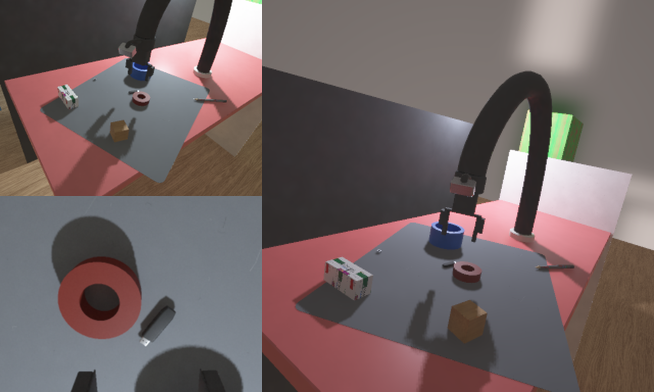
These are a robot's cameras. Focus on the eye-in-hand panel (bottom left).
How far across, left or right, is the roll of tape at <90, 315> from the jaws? 4.6 cm left
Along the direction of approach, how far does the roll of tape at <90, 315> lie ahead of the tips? about 6.1 cm
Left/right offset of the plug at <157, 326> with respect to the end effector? 0.9 cm right
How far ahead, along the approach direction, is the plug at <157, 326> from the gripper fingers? about 6.9 cm
